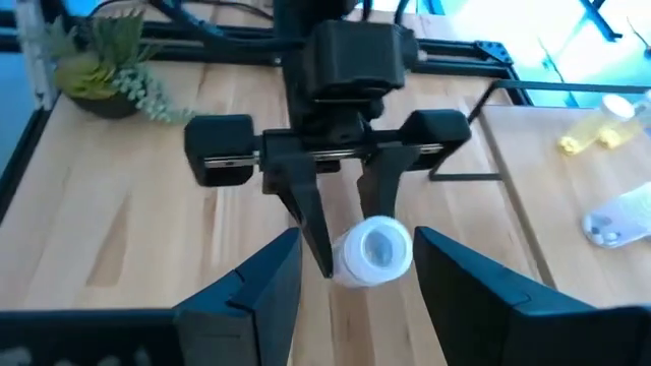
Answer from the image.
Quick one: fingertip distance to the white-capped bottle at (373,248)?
59 mm.
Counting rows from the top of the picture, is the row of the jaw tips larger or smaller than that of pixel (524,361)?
Smaller.
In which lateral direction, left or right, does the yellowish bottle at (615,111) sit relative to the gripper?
Right.
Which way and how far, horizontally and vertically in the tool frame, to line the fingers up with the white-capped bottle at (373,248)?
10 mm to the right / 33 mm down.
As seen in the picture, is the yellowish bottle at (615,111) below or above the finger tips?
Above.
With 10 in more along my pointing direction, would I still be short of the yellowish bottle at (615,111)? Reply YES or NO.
NO.
